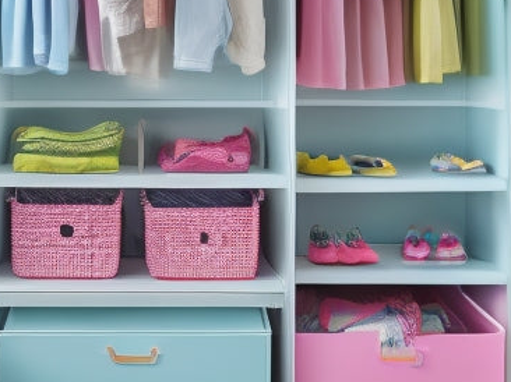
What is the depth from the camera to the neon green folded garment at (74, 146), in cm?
290.8
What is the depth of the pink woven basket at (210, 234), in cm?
285.0
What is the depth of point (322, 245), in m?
2.936
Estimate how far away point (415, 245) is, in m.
2.949
